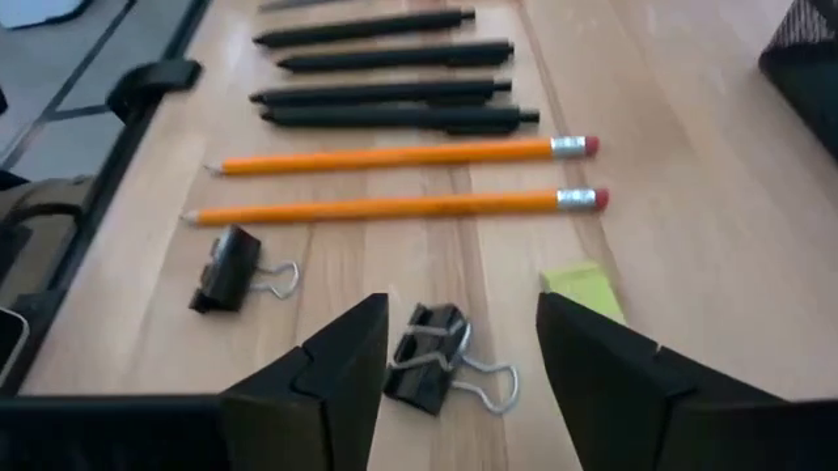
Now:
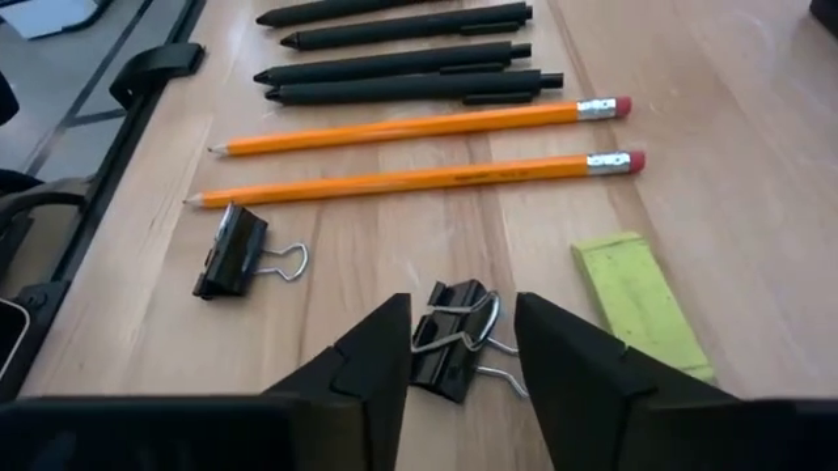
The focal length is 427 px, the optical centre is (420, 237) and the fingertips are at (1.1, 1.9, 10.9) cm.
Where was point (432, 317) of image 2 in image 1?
[413, 336]
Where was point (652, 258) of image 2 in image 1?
[610, 288]
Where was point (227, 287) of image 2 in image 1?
[221, 301]
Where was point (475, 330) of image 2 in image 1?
[450, 350]
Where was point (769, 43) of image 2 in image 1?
[722, 93]
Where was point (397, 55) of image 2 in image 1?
[387, 83]
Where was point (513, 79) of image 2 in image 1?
[494, 113]
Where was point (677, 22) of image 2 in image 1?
[644, 68]
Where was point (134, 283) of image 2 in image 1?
[130, 294]
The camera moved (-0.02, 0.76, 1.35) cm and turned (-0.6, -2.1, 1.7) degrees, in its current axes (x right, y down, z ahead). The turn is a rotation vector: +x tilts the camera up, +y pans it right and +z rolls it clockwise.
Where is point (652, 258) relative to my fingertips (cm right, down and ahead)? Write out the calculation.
Match in image 1: (610, 288)
Lens distortion: small
With the camera's turn undone = (610, 288) rotated by (0.6, 2.1, -1.7) degrees = (630, 278)
Shift in x = 630 − 652 = -22 px
Pixels from centre = 630 − 420 = 210 px
Depth = (focal length × move right − pixels from centre × move ahead) / shift = (427 × (-0.02) − 210 × 1.35) / (-22) = (-8.54 − 283.5) / (-22) = -292.04 / (-22) = 13.3 cm
Right of the camera = (x − centre x) × depth / focal length = (652 − 420) × 13.3 / 427 = 7.2 cm
Down from the camera = (y − centre y) × depth / focal length = (258 − 237) × 13.3 / 427 = 0.7 cm
From the fingertips = (right, down, depth) − fingertips = (7.2, 0.7, 13.3) − (1.1, 1.9, 10.9) = (6.1, -1.2, 2.4) cm
Between the fingers? no
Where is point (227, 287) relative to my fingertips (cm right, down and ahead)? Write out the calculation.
Match in image 1: (221, 301)
Lens distortion: small
With the camera's turn undone = (221, 301) rotated by (0.6, 2.1, -1.7) degrees = (242, 301)
Shift in x = 242 − 227 = 15 px
Pixels from centre = 242 − 420 = -178 px
Depth = (focal length × move right − pixels from centre × move ahead) / shift = (427 × (-0.02) − (-178) × 1.35) / 15 = (-8.54 − (-240.3)) / 15 = 231.76 / 15 = 15.5 cm
Right of the camera = (x − centre x) × depth / focal length = (227 − 420) × 15.5 / 427 = -7.0 cm
Down from the camera = (y − centre y) × depth / focal length = (287 − 237) × 15.5 / 427 = 1.8 cm
From the fingertips = (right, down, depth) − fingertips = (-7.0, 1.8, 15.5) − (1.1, 1.9, 10.9) = (-8.1, -0.1, 4.6) cm
Between the fingers? no
